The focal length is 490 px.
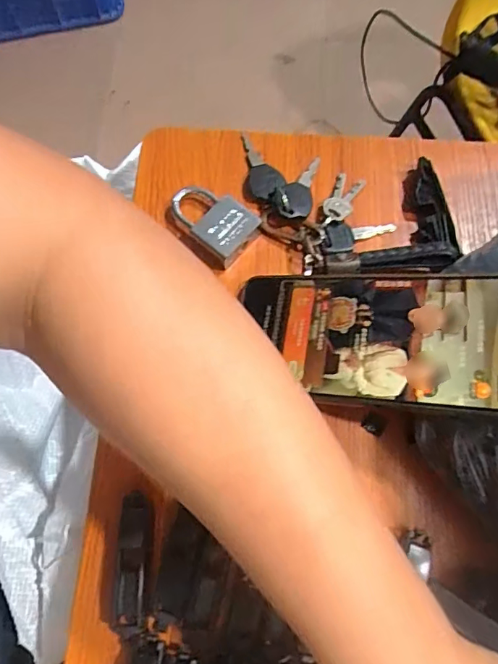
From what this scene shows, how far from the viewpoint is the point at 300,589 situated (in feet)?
0.524

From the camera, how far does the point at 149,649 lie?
0.261 meters

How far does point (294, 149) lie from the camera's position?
36.9 centimetres

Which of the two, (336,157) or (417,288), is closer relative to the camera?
(417,288)

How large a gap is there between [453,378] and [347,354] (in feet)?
0.189

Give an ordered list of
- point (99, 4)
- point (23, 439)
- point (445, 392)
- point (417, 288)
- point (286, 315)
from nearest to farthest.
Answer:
point (445, 392) < point (417, 288) < point (286, 315) < point (23, 439) < point (99, 4)

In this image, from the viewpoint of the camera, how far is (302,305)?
11.95 inches

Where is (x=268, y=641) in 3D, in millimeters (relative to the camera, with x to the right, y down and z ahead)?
(10, 167, 265)

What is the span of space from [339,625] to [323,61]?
1416mm

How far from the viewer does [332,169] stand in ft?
1.186

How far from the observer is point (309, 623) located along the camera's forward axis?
0.162 meters

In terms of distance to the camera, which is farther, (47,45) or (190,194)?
(47,45)

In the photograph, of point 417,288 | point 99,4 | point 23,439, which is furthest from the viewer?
point 99,4

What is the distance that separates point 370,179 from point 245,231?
0.108 m

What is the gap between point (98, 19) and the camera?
1.275 m

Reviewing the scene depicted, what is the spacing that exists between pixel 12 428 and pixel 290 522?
25.9 centimetres

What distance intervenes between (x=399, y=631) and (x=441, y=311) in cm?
16.8

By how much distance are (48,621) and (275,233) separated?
0.948 ft

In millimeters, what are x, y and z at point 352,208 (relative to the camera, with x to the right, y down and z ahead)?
(73, -87, 346)

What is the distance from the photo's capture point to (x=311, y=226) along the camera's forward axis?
334 mm

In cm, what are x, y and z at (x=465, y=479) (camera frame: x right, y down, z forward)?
(11.5, 7.8, 26.0)

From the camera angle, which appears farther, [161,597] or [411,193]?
[411,193]

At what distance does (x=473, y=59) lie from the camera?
2.500ft
